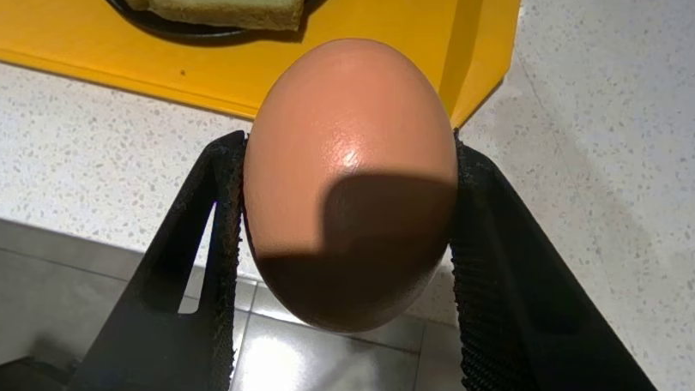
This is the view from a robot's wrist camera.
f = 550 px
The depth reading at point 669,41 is 42.4 cm.
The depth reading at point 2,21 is 37.5 cm.
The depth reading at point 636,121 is 40.4 cm.
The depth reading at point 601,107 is 40.4 cm.
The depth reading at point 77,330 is 114.0 cm.
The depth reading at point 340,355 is 117.8 cm.
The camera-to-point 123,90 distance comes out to 36.9 cm.
